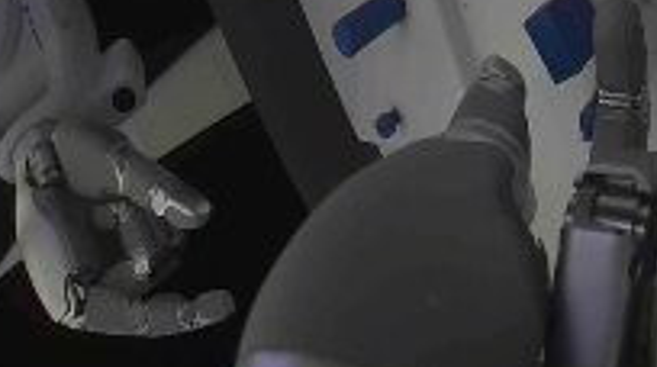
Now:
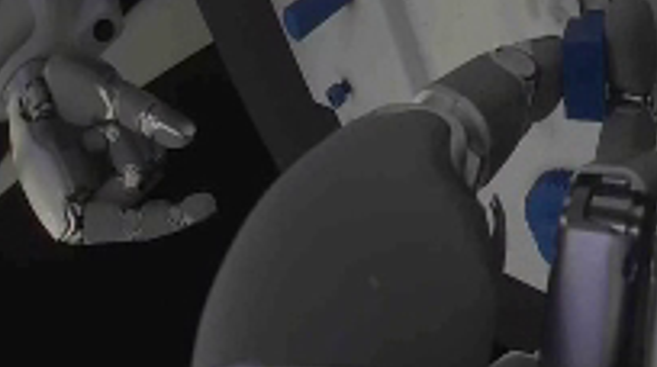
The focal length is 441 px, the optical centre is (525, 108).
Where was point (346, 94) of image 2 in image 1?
[395, 124]
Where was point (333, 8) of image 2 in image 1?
[385, 23]
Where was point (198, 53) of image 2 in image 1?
[225, 117]
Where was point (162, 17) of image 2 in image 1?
[196, 81]
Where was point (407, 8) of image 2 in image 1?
[466, 20]
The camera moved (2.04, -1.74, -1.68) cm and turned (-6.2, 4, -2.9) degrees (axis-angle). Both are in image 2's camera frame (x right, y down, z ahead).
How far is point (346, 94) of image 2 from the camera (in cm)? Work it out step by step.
In image 1: (395, 124)
Lens distortion: too large to triangulate
Estimated depth ≈ 28.2 cm
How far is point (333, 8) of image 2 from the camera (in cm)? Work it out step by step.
In image 1: (385, 23)
Lens distortion: too large to triangulate
Estimated depth ≈ 21.6 cm
